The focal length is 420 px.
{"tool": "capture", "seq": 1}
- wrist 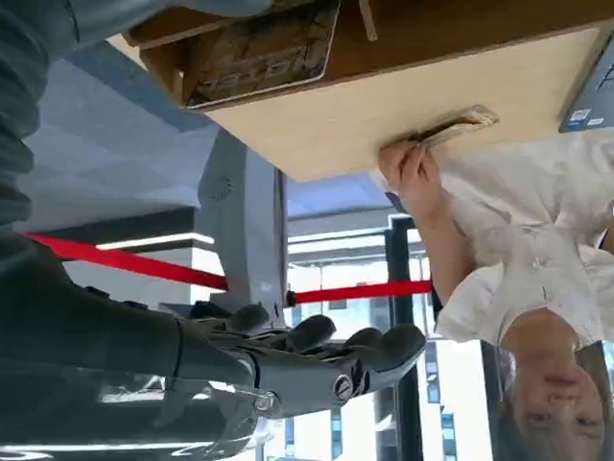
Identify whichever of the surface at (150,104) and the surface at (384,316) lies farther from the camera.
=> surface at (384,316)
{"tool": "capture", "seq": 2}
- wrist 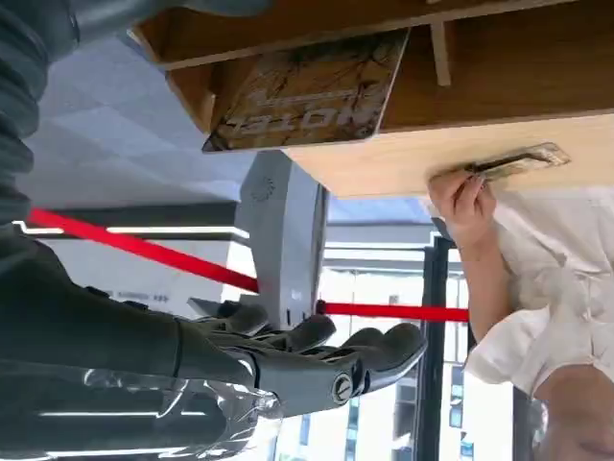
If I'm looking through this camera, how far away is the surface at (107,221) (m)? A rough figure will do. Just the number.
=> 4.0
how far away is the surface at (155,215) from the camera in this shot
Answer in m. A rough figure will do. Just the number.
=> 3.8
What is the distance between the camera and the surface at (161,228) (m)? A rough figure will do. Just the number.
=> 3.7
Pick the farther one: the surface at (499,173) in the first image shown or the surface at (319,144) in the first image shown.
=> surface at (499,173) in the first image shown
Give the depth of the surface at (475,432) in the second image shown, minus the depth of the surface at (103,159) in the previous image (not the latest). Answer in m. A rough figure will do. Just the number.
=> 0.8
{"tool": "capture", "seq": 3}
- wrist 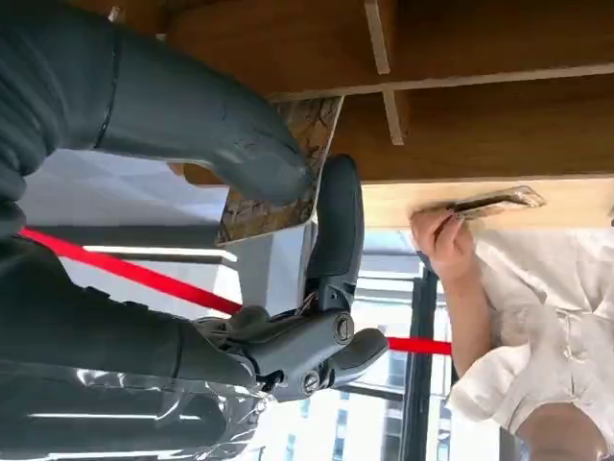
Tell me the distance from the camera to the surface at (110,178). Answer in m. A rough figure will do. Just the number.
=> 2.8
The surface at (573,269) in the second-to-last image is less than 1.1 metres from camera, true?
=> yes
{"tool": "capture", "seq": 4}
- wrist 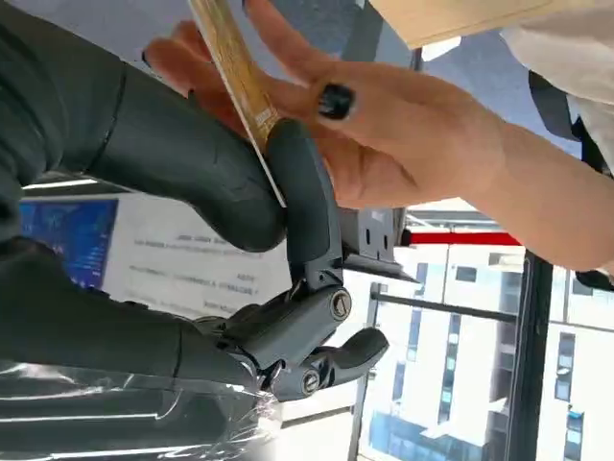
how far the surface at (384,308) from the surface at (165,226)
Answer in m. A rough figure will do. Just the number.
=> 2.4
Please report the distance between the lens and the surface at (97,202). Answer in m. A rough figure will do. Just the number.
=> 5.4
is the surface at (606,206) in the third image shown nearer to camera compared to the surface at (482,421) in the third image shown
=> yes
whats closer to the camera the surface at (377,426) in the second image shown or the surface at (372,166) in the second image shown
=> surface at (372,166) in the second image shown
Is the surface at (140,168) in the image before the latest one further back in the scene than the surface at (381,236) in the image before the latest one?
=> no
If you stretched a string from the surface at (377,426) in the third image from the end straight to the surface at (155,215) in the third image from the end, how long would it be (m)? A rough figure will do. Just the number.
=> 2.7
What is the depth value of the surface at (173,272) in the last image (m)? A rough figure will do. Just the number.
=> 4.2
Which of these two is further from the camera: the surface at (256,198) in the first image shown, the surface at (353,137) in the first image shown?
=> surface at (256,198) in the first image shown
